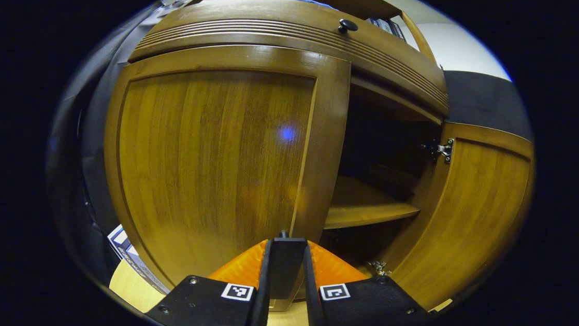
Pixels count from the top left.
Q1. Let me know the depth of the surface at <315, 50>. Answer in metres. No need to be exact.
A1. Roughly 0.12 metres.

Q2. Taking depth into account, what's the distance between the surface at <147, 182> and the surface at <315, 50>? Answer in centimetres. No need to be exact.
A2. Close to 23 centimetres.

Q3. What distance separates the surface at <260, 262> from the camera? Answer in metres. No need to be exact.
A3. About 0.10 metres.

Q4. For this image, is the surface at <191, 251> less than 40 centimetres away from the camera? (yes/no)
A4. Yes.

